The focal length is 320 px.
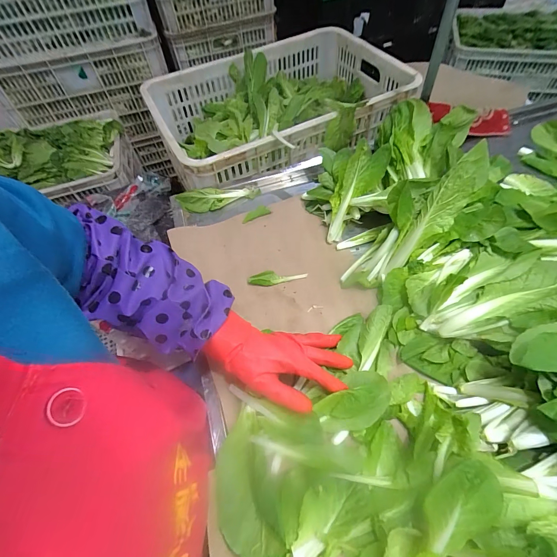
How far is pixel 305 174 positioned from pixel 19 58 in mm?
967

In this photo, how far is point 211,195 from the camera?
0.622 m

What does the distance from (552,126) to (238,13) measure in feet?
3.165

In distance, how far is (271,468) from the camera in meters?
0.369

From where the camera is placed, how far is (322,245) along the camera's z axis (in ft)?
1.868

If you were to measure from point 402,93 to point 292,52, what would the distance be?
1.320 ft

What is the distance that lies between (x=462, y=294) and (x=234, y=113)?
0.666 meters

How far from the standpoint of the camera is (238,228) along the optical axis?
59.8 centimetres

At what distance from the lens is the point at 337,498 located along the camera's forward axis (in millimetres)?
351

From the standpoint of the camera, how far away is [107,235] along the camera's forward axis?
33.0cm

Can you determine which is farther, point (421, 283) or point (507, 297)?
point (421, 283)

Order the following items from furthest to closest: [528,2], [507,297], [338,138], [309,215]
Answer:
1. [528,2]
2. [338,138]
3. [309,215]
4. [507,297]

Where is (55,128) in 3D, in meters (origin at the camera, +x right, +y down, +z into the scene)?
(-0.730, -0.493, 1.038)

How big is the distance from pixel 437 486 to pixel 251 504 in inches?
7.69

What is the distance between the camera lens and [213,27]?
101.8 cm

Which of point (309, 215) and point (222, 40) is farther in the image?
point (222, 40)

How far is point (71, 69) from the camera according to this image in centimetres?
100.4

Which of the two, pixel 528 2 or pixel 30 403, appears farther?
pixel 528 2

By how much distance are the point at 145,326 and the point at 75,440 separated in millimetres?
182

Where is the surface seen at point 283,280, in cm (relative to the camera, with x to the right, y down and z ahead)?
(0.9, 0.4, 53.0)

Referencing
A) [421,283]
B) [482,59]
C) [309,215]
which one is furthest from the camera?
[482,59]

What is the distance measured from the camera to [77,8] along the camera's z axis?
88.1 cm

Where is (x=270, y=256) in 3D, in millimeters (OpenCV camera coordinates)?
(-14, -39, 562)
